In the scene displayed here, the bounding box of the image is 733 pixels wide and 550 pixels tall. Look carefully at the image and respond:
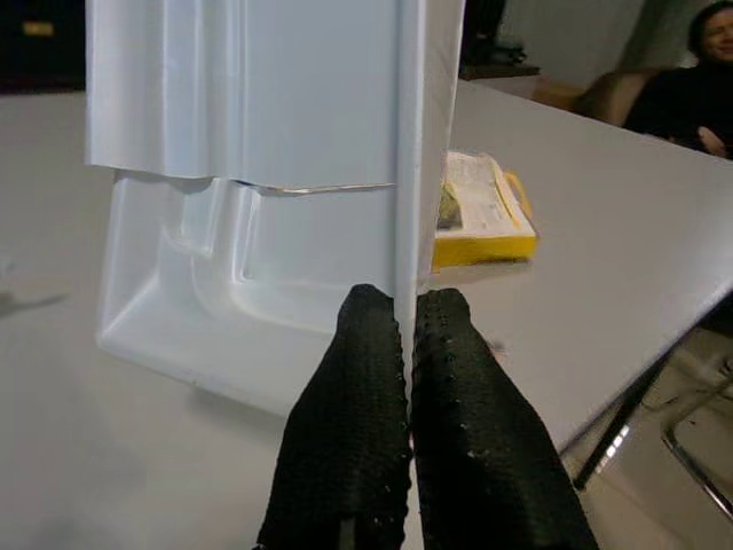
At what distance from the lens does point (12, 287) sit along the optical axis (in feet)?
0.87

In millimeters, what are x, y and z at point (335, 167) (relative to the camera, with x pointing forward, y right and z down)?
(142, -11, -31)

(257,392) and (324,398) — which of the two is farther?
(257,392)

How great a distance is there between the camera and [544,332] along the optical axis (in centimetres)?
28.8

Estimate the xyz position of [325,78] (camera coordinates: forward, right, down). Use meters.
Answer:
(0.140, -0.013, -0.058)

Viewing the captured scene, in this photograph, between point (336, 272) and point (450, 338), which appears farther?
point (336, 272)

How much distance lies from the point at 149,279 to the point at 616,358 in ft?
0.85

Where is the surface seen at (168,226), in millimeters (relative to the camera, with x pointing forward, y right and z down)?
(150, -65, -14)

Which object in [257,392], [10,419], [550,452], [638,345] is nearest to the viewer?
[550,452]

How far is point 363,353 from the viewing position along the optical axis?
7.1 cm

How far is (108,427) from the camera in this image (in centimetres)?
19.7

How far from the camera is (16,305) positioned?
0.25 m

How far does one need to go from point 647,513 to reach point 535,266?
33.97 inches

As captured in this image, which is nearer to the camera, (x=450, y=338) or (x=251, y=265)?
(x=450, y=338)

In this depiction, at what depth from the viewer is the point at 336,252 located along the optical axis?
0.475 feet

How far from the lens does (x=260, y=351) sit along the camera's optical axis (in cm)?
13.6

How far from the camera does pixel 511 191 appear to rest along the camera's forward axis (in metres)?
0.37

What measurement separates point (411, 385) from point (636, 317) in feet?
0.95

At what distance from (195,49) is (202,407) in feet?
0.49

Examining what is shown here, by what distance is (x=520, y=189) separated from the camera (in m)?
0.40

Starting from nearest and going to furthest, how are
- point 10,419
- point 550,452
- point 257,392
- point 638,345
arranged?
point 550,452 < point 257,392 < point 10,419 < point 638,345

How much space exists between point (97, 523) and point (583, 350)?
258mm

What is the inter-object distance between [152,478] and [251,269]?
0.10m
